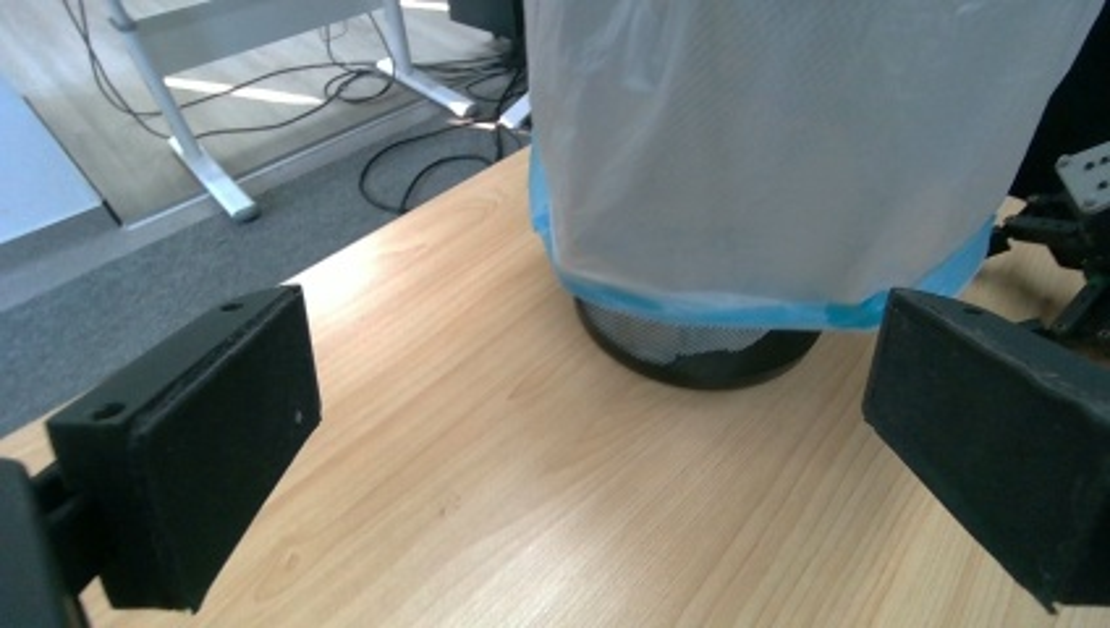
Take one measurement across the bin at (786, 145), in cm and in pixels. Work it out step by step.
True span ~ 23.9 cm
Edges: (530, 194), (1006, 194)
Span in pixels = 1006 - 530 = 476 px
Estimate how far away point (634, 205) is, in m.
0.257
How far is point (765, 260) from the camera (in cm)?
25.9
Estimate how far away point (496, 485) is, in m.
0.340
